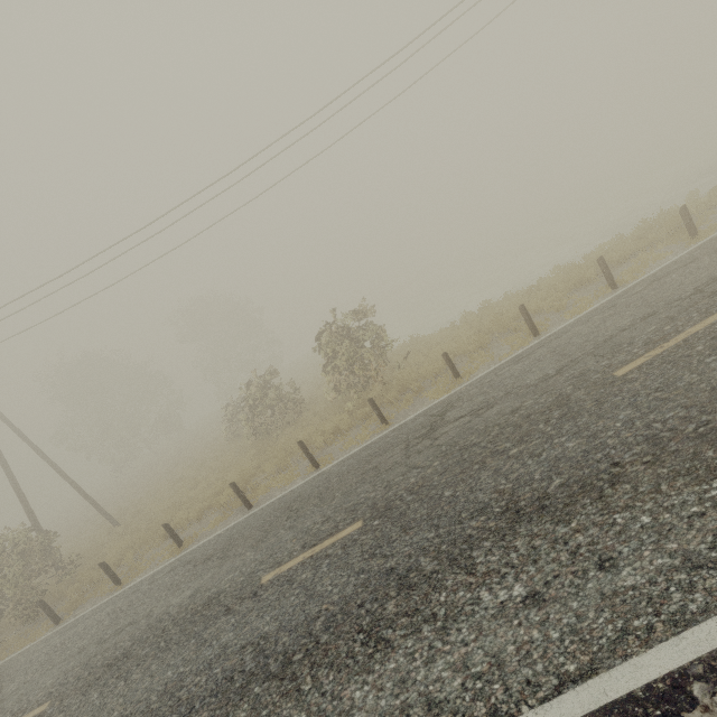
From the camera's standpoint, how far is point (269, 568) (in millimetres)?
6992

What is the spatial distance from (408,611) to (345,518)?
9.07 ft

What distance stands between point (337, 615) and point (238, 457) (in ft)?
46.5

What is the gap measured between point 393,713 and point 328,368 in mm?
11082

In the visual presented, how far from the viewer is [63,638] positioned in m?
9.97

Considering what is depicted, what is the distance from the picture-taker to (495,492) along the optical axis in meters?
5.34

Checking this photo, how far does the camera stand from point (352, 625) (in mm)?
4703

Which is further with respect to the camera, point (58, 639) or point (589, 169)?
point (589, 169)

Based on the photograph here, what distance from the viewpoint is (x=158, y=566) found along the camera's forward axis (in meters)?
11.3

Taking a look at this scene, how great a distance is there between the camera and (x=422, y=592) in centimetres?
455

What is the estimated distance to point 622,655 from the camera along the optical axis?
298cm

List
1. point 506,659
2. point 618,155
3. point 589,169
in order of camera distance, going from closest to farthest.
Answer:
point 506,659, point 618,155, point 589,169

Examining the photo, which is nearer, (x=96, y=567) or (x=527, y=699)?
(x=527, y=699)

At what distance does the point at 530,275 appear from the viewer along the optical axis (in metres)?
19.7

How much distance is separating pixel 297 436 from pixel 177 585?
22.7 ft

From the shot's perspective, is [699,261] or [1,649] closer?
[699,261]

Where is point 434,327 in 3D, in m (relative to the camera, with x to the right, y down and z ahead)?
(4.57, -1.86, 21.67)

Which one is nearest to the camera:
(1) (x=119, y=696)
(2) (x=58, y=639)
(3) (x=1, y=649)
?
(1) (x=119, y=696)

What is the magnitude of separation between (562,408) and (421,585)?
3.76 metres
